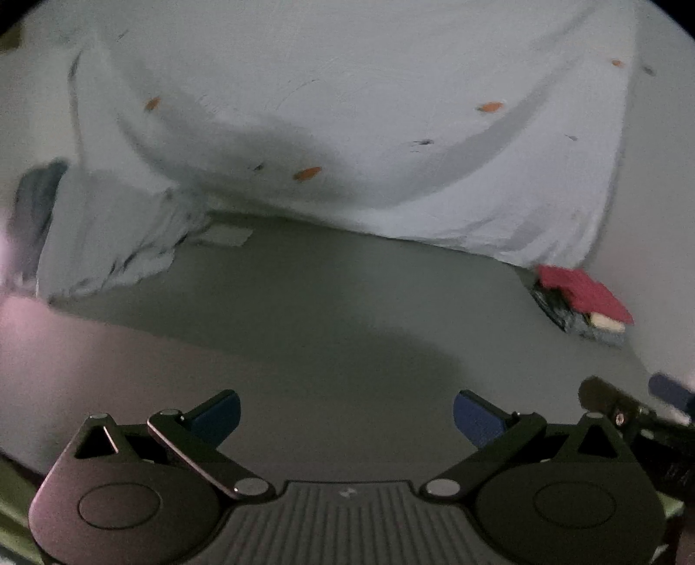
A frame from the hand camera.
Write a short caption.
Gripper facing a surface with cloths
how far the spot at (385, 312) from the point @ (109, 235)
0.608m
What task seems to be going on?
It looks like cloth items are being handled or folded with a gripper.
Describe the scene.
A dark two-fingered gripper with blue pads is held over a mostly empty grey surface. A large pale cloth with scattered orange and dark marks hangs or lies along the back, with crumpled fabric to the left. On the right is a small pile of folded cloth with a red piece on top.
What is the distance between the camera and the spot at (433, 377)?
0.452m
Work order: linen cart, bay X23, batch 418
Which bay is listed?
X23
In terms of distance from the camera, does the spot at (489, 148) exceed the spot at (186, 319)? Answer yes or no.
Yes
